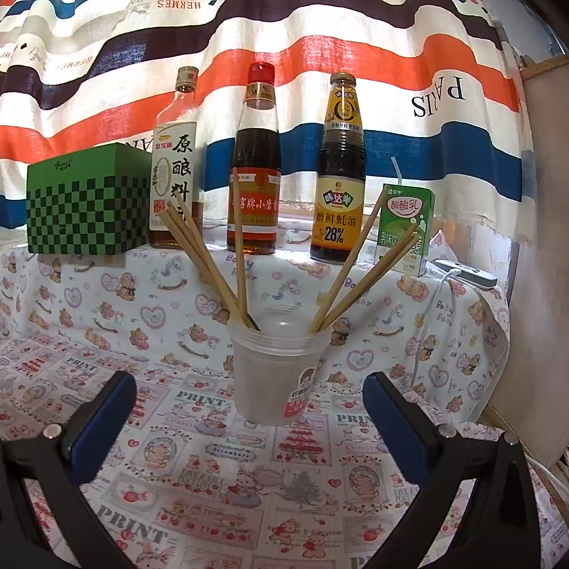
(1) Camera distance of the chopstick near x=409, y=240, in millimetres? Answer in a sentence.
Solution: Measured from the camera, the chopstick near x=409, y=240 is 186 millimetres away.
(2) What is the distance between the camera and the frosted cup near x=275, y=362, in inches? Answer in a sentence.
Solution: The frosted cup near x=275, y=362 is at a depth of 8.3 inches.
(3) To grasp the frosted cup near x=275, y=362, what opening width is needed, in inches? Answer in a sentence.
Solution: For the frosted cup near x=275, y=362, the width is 3.0 inches.
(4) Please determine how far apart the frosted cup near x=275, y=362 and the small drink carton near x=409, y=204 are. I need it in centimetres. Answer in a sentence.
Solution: The frosted cup near x=275, y=362 and the small drink carton near x=409, y=204 sit about 24.1 centimetres from each other.
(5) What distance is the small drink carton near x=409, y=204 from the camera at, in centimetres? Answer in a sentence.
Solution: Relative to the camera, the small drink carton near x=409, y=204 sits at a depth of 26.6 centimetres.
